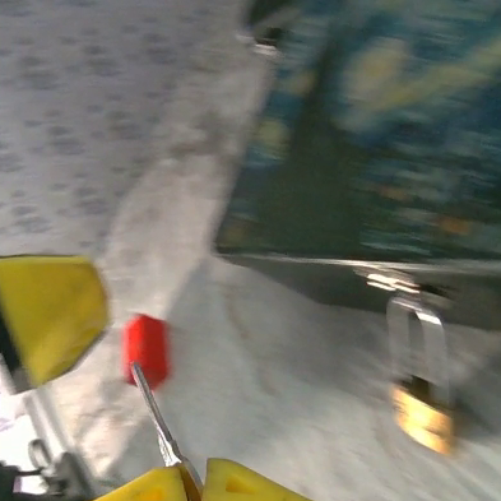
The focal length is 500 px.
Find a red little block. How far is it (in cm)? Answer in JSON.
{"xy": [143, 348], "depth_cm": 43.0}
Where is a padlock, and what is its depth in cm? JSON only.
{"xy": [422, 412], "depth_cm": 21.3}
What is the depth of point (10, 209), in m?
0.66
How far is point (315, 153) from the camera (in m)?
0.23
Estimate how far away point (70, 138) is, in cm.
67.2
